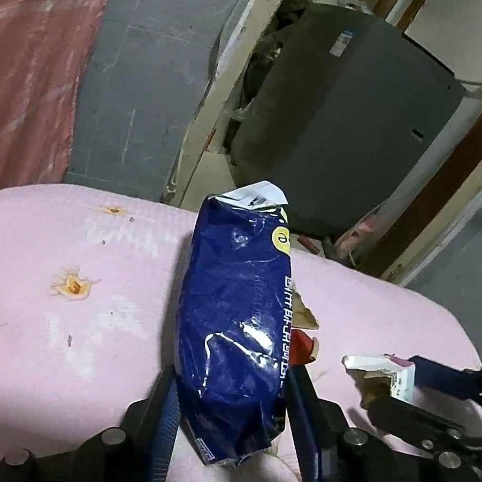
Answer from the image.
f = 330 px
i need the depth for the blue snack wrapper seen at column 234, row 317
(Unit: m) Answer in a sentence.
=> The blue snack wrapper seen at column 234, row 317 lies at roughly 0.119 m from the camera.
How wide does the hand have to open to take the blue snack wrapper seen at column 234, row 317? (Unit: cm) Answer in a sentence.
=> Side to side, the width of the blue snack wrapper seen at column 234, row 317 is about 4.2 cm.
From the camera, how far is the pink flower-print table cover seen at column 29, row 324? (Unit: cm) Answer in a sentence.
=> In camera coordinates, the pink flower-print table cover seen at column 29, row 324 has a depth of 11.0 cm.
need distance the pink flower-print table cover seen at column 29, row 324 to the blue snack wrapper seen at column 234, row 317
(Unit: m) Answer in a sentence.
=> The segment joining the pink flower-print table cover seen at column 29, row 324 and the blue snack wrapper seen at column 234, row 317 has a length of 0.080 m.
